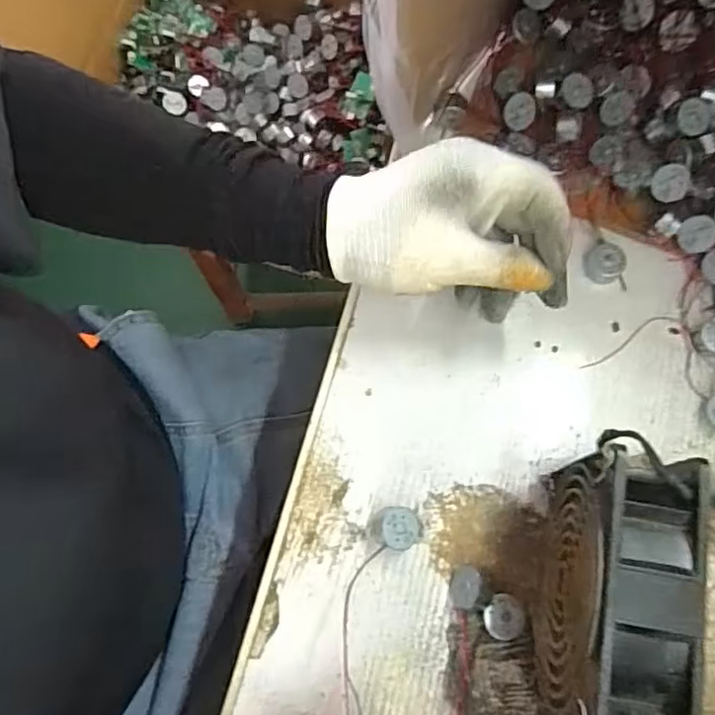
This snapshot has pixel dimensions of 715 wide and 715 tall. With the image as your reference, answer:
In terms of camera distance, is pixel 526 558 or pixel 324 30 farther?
pixel 324 30

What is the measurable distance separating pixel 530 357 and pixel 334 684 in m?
0.226

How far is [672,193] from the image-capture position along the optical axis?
1.244ft

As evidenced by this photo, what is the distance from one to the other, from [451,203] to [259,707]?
0.289m

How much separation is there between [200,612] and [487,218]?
34.6cm

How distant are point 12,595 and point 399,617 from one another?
0.684 ft

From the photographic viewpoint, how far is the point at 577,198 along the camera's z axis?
40.3 centimetres

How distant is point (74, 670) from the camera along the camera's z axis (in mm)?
390

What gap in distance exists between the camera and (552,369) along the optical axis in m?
0.378

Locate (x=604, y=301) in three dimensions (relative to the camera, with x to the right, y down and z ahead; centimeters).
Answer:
(16.5, -3.7, 38.7)

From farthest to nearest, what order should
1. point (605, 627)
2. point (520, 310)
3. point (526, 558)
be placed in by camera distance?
point (520, 310) → point (526, 558) → point (605, 627)

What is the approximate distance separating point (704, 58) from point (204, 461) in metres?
0.472

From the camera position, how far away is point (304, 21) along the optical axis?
2.162 ft

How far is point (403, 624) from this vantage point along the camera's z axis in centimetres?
34.2

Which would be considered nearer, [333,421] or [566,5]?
[333,421]

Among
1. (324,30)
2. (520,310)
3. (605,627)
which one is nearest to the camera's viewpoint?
(605,627)

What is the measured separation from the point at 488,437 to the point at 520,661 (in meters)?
0.128

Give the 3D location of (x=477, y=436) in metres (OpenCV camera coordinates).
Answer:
(0.076, 0.050, 0.370)

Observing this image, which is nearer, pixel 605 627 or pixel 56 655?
pixel 605 627

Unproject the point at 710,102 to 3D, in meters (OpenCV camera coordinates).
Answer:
(0.238, -0.172, 0.390)

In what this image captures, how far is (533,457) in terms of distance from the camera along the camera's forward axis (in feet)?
1.193

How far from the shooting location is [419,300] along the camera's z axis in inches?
15.51

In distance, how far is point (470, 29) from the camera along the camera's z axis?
377mm
